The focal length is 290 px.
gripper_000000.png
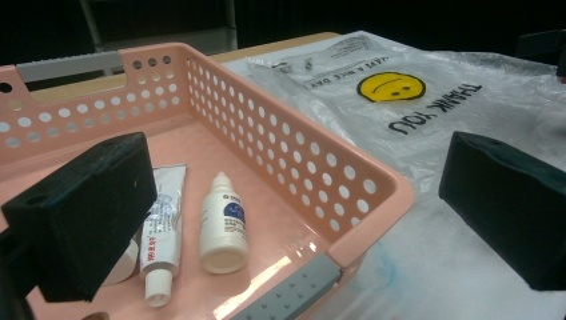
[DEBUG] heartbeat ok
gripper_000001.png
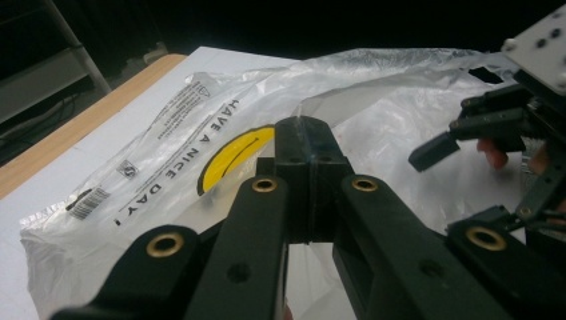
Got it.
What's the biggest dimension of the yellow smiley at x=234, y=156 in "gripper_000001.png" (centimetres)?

10.9

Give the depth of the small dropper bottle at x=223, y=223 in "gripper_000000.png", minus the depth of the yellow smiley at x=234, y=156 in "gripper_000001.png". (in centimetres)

-13.8

